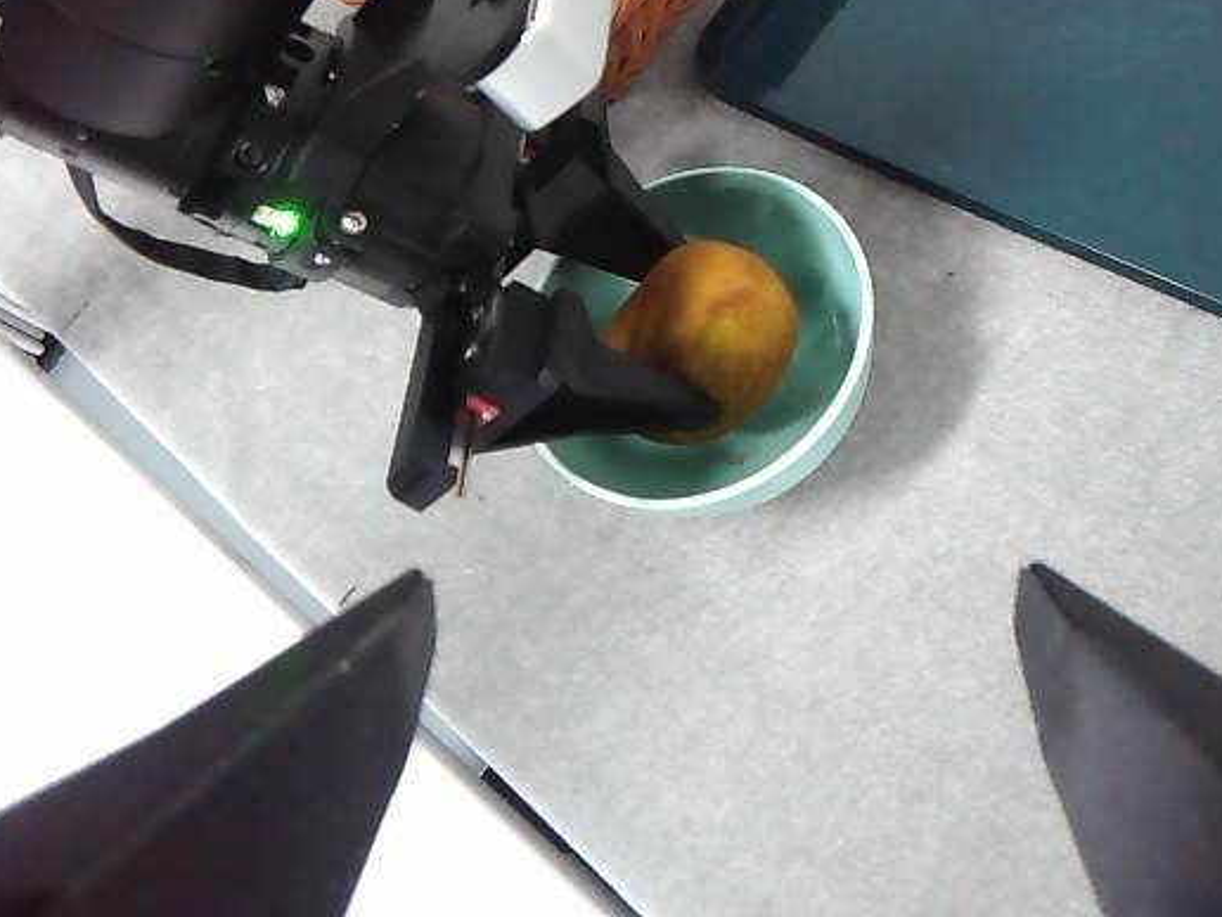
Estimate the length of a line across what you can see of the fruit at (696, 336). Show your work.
Actual size ≈ 5.3 cm
Endpoints: (642, 282), (764, 404)
Size in the image = √((764 - 642)² + (404 - 282)²) = 173 px
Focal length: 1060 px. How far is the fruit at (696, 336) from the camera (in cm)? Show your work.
Depth = focal length · actual size / size in the image = 1060 · 5.3 / 173 = 32.5 cm
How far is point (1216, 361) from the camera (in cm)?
33.7
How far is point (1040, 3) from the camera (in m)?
0.411
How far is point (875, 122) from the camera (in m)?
0.410
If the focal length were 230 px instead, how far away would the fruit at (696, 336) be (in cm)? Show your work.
Depth = focal length · actual size / size in the image = 230 · 5.3 / 173 = 7.0 cm
